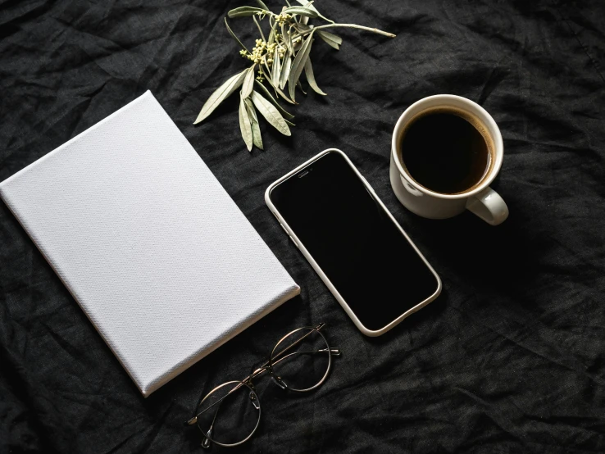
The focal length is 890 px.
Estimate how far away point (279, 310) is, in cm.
71.0
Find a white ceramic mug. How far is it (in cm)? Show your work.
Position in the image: (443, 201)
Endpoints: (420, 101), (490, 224)
Span in pixels = √((490 - 420)² + (224 - 101)²) = 142 px
Real span ≈ 10.8 cm
Distance from the camera = focal length · real span / span in pixels = 890 · 10.8 / 142 = 67.7 cm
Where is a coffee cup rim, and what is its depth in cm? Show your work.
Position in the image: (457, 105)
Endpoints: (399, 117), (501, 162)
Span in pixels = √((501 - 399)² + (162 - 117)²) = 111 px
Real span ≈ 8.5 cm
Distance from the camera = focal length · real span / span in pixels = 890 · 8.5 / 111 = 68.2 cm
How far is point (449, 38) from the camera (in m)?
0.74
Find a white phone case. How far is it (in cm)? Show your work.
Position in the image: (319, 268)
Endpoints: (288, 173), (402, 319)
Span in pixels = √((402 - 288)² + (319 - 173)²) = 185 px
Real span ≈ 14.7 cm
Distance from the camera = focal length · real span / span in pixels = 890 · 14.7 / 185 = 70.7 cm
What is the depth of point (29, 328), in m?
0.70
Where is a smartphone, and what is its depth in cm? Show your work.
Position in the image: (353, 242)
Endpoints: (296, 168), (409, 314)
Span in pixels = √((409 - 296)² + (314 - 168)²) = 185 px
Real span ≈ 14.8 cm
Distance from the camera = focal length · real span / span in pixels = 890 · 14.8 / 185 = 71.2 cm
